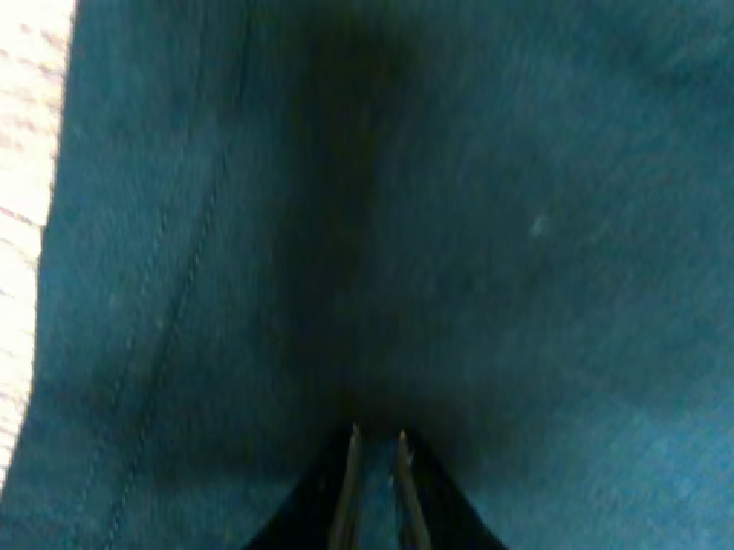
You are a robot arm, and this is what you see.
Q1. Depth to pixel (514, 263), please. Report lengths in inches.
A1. 4 in

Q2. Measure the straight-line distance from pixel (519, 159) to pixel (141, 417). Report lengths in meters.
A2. 0.09 m

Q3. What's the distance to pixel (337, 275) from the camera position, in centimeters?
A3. 9 cm

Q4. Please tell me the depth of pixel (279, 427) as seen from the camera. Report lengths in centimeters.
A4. 10 cm

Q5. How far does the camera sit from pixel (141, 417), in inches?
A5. 4 in

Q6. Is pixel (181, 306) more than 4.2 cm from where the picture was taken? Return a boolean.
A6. True

